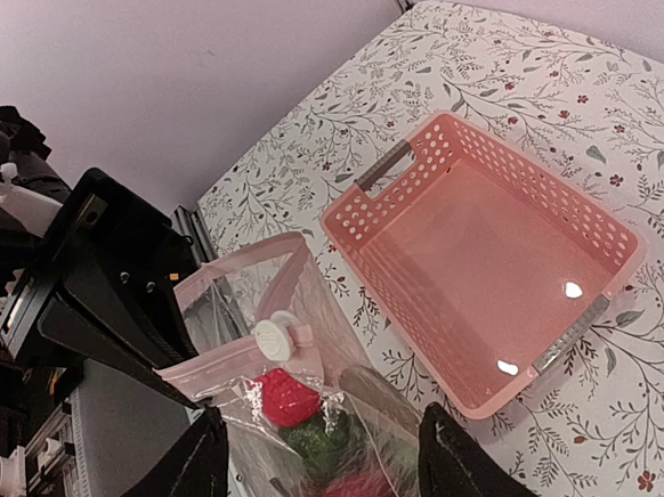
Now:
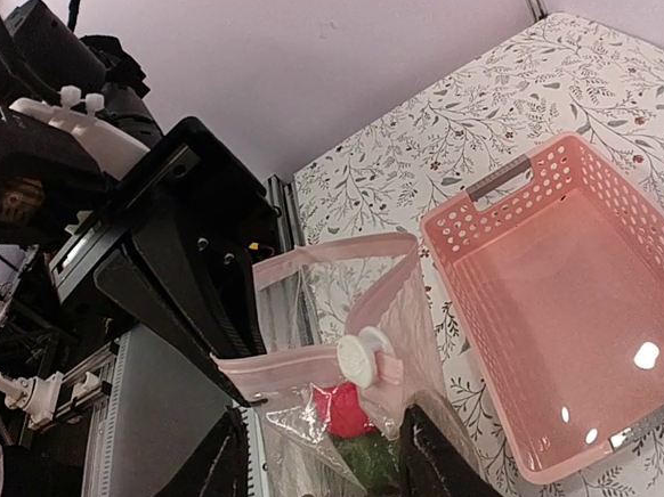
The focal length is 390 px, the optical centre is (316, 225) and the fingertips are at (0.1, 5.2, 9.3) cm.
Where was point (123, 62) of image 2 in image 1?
[23, 128]
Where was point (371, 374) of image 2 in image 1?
[288, 347]
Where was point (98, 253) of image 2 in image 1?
[37, 306]
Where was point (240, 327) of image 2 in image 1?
[173, 342]
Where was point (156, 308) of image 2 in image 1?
[98, 341]
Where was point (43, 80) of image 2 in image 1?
out of view
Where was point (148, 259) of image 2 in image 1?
[82, 299]
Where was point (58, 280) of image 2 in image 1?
[7, 340]
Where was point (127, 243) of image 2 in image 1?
[60, 290]
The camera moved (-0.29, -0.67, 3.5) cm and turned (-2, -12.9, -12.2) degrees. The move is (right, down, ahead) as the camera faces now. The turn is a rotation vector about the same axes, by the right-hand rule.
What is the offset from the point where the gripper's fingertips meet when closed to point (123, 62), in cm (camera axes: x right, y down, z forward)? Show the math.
In image 1: (23, 128)
Lens distortion: too large to triangulate
Depth by eye: about 22.3 cm
Right of the camera: about -12.9 cm
Down from the camera: about -10.9 cm
Offset = (right, down, depth) - fingertips = (-12.9, -10.9, 22.3) - (0.1, 5.2, 9.3) = (-13.0, -16.1, 13.0) cm
Between the fingers? no
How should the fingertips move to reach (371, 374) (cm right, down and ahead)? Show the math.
In image 1: (288, 347)
Lens distortion: too large to triangulate
Depth by eye: about 10.1 cm
Right of the camera: about 1.5 cm
Down from the camera: about 4.1 cm
Offset = (right, down, depth) - fingertips = (1.5, 4.1, 10.1) - (0.1, 5.2, 9.3) = (1.4, -1.1, 0.8) cm
Between the fingers? maybe
